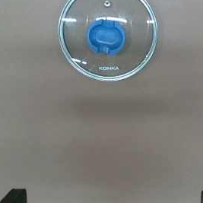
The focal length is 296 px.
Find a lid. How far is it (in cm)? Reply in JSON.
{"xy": [107, 42], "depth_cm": 48.8}
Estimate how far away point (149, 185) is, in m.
0.616
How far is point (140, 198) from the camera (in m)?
0.626
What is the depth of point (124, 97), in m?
0.555
